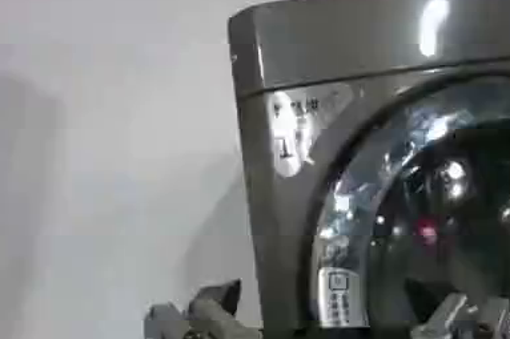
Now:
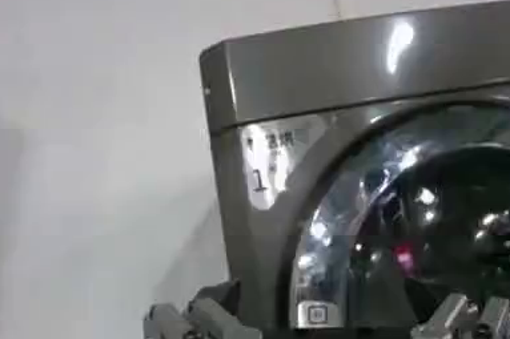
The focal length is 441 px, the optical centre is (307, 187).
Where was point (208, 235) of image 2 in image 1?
[233, 206]
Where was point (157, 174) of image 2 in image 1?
[185, 144]
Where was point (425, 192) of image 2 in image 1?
[452, 165]
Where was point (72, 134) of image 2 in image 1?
[103, 103]
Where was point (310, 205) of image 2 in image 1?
[333, 176]
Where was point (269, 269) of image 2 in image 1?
[291, 238]
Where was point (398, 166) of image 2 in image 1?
[425, 138]
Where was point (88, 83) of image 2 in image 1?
[119, 51]
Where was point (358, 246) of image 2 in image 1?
[380, 219]
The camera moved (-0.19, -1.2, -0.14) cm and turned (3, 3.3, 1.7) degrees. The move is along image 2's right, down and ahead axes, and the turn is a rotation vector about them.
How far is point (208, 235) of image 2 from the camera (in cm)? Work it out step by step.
Same point in image 1: (233, 206)
Lens distortion: small
With the camera's turn undone = (233, 206) rotated by (-3, -3.3, -1.7) degrees = (207, 232)
Parallax in y = 232 - 235 = -3 px, too small to triangulate
Depth by eye: about 140.0 cm
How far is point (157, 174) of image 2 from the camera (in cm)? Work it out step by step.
Same point in image 1: (185, 144)
Lens distortion: small
With the camera's turn undone = (185, 144) rotated by (-3, -3.3, -1.7) degrees = (157, 171)
Parallax in y = 171 - 174 = -3 px, too small to triangulate
Depth by eye: about 142.5 cm
